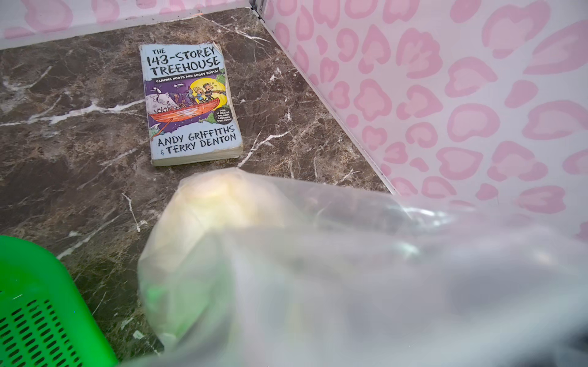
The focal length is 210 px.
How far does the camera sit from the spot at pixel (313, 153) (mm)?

418

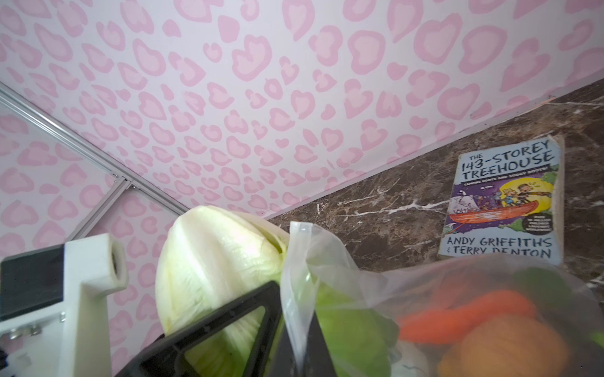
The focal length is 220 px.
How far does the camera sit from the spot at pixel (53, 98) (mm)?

608

